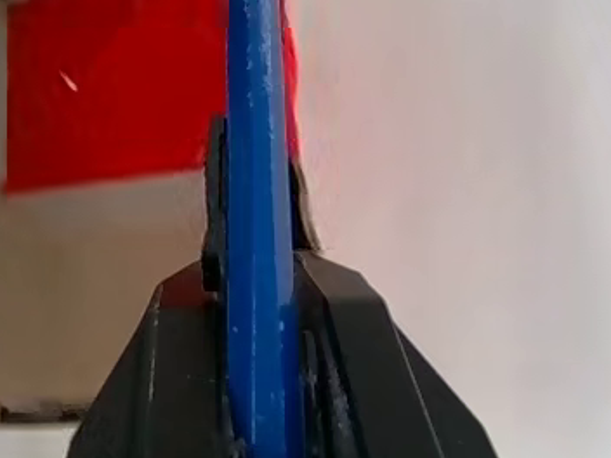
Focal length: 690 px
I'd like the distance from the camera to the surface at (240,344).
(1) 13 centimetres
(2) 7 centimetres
2
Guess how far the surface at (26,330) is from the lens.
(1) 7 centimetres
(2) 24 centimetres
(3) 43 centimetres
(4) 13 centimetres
4
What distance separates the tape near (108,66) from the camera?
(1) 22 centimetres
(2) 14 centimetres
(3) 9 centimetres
2
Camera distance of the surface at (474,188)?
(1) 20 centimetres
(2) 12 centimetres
1
